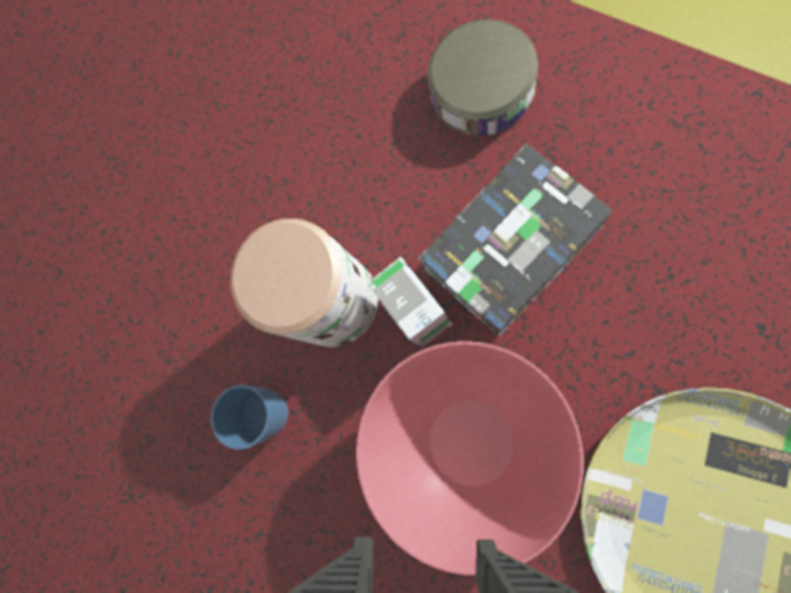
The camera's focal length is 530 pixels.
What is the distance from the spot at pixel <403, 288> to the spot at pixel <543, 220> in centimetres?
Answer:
11
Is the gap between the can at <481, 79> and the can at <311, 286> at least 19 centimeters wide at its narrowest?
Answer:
no
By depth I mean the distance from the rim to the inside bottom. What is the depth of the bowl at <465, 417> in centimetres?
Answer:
7
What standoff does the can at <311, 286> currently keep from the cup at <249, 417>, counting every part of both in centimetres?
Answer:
5
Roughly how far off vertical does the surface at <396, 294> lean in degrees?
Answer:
90
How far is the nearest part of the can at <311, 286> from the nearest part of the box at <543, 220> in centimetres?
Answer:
4
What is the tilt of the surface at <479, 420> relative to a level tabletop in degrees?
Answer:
0
